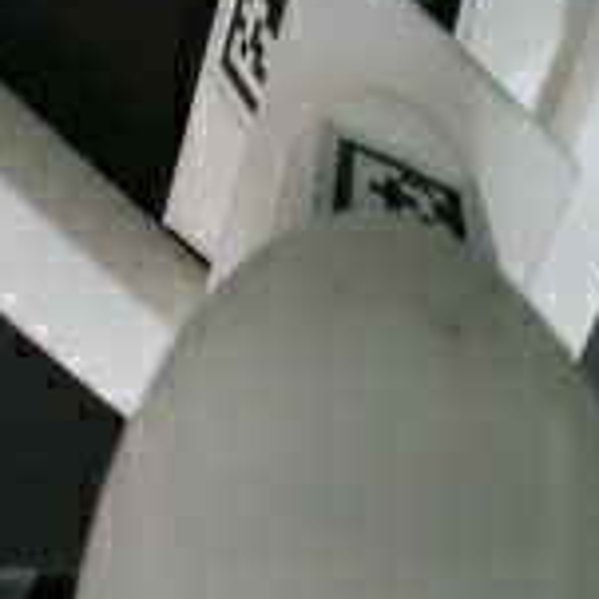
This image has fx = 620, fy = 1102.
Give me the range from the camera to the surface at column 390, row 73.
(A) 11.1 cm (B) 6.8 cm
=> A
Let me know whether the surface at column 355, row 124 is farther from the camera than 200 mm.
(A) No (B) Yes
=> A
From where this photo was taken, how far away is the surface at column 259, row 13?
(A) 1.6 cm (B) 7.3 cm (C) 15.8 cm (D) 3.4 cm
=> C
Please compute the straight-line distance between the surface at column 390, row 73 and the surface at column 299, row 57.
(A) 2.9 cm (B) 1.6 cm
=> B
